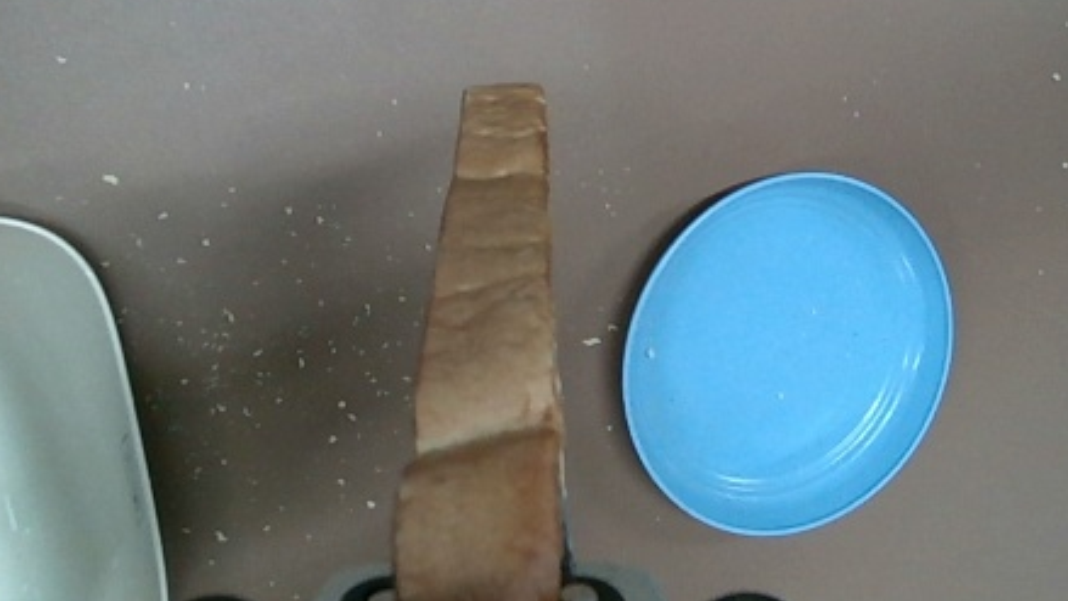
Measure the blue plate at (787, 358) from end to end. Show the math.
Physical span: about 19.7 cm
Edge pixels: (700, 517), (875, 191)
Apparent span = sqrt((875 - 700)^2 + (517 - 191)^2) = 370 px
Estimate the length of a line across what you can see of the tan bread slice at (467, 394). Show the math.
Physical span: about 1.9 cm
Edge pixels: (417, 394), (558, 394)
Apparent span = 558 - 417 = 141 px
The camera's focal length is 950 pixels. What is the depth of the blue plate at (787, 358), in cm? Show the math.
Depth = focal length * physical span / apparent span = 950 * 19.7 / 370 = 50.6 cm
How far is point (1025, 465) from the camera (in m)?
0.583
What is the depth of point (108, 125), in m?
0.407
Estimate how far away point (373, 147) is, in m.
0.442
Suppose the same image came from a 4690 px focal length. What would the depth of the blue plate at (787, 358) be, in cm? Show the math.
Depth = focal length * physical span / apparent span = 4690 * 19.7 / 370 = 249.7 cm
